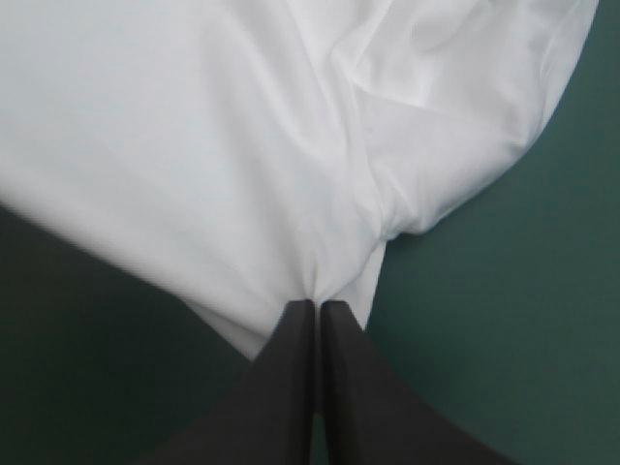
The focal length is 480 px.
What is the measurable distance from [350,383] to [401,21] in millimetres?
198

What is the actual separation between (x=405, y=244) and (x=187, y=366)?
0.396 ft

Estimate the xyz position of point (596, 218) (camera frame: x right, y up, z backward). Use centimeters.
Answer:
(13.5, -0.4, -22.6)

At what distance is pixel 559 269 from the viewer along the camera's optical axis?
8.79 inches

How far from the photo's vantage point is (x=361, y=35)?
23.0 centimetres

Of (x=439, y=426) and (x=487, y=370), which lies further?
(x=487, y=370)

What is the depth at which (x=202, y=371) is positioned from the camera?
23.1 cm

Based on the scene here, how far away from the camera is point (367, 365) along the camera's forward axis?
8.7 cm

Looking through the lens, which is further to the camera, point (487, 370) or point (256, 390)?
point (487, 370)

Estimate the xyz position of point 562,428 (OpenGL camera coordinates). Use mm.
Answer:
(110, -95, -209)

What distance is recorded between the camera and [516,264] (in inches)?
8.89

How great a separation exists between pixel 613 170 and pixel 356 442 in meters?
0.22

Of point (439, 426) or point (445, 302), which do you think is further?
point (445, 302)

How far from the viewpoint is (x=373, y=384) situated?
8.1 centimetres

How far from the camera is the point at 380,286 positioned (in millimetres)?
230

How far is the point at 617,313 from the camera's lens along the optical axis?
21.7 cm

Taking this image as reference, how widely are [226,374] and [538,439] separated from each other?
142mm

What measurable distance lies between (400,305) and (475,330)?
35 mm

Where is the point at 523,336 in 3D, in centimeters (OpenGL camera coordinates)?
(9.7, -5.7, -21.9)

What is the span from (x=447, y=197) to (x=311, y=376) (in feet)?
0.44

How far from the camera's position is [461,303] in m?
0.23
